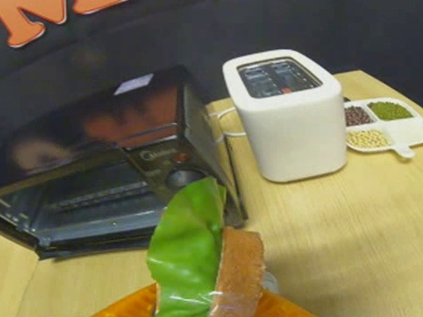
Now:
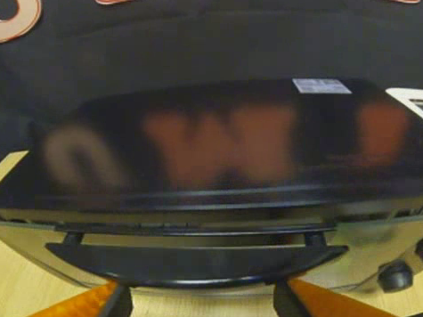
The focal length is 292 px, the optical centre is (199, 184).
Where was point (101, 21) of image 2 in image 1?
[22, 60]
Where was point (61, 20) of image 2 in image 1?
out of view
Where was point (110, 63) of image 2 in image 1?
[43, 89]
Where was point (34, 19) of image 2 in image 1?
out of view
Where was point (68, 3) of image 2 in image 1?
out of view
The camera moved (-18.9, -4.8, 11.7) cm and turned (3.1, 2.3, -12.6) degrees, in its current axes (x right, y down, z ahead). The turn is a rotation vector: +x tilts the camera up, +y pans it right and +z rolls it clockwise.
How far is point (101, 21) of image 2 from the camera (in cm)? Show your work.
In image 1: (22, 60)
Lens distortion: too large to triangulate
Depth by eye: about 48.8 cm
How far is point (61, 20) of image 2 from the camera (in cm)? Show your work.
In image 1: out of view, so can't triangulate
Depth by eye: about 48.4 cm
